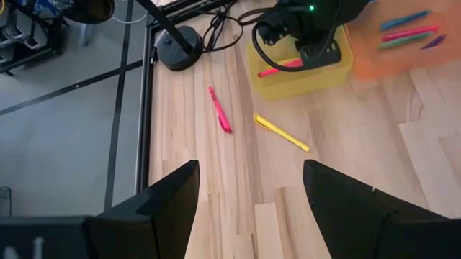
Is the yellow marker within a radius of 0.2 m around the gripper fingertips?
no
